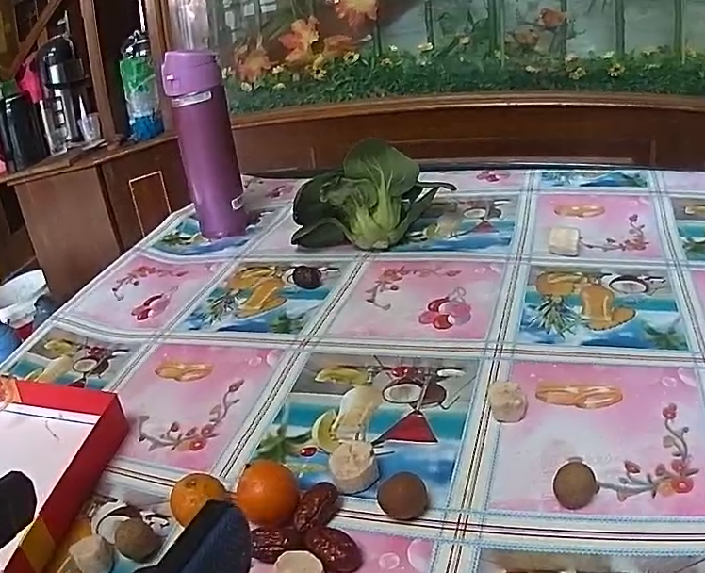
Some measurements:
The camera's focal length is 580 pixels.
The camera sees pixel (368, 57) at a depth of 143.3 cm.
The estimated depth of pixel (594, 314) from the camera is 41.1 cm.
Out of pixel (190, 450) and pixel (32, 529), the one further from the camera is pixel (190, 450).
The photo places pixel (116, 35) at a depth of 157.7 cm.
Depth comparison of pixel (633, 67) and pixel (309, 302): the farther is pixel (633, 67).
Pixel (190, 450) and pixel (368, 57) are 128.9 cm apart.
